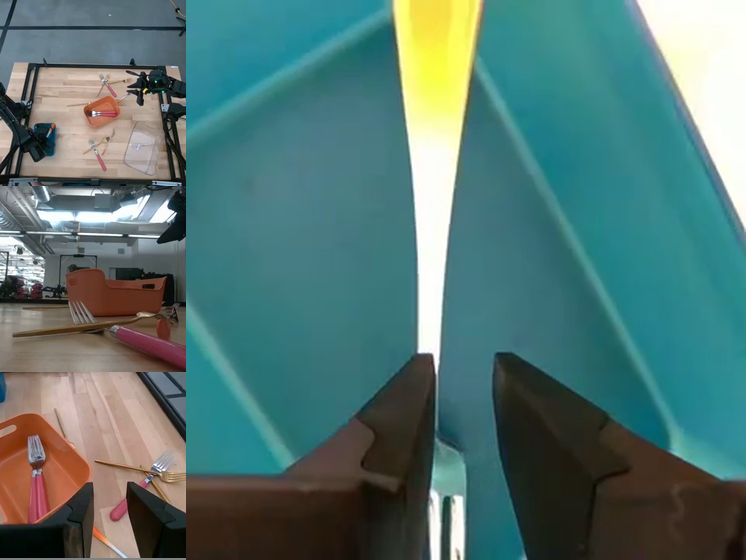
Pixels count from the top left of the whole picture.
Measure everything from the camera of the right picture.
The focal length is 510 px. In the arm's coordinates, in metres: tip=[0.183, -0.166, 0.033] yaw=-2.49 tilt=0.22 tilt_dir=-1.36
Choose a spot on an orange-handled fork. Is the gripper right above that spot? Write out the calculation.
Orange-handled fork: at (434, 140)
Where the gripper would land: (434, 328)
Gap right in the picture ≈ -0.007 m
Gap up in the picture ≈ 0.048 m
Picture right, in the arm's axes = (cos(yaw), sin(yaw)) = (cos(-2.49), sin(-2.49)) = (-0.795, -0.606)
Picture up, in the arm's axes = (-sin(yaw), cos(yaw)) = (0.606, -0.795)
Move = gap right × picture right + gap up × picture up = -0.007 × (-0.795, -0.606) + 0.048 × (0.606, -0.795) = (0.035, -0.034) m
Goal = tip + move = (0.183, -0.166) + (0.035, -0.034) = (0.218, -0.200) m
Distance to move = √(0.035² + (-0.034)²) = 0.049 m
Lined up (within 0.02 m)? 0.049 ≥ 0.02, so no
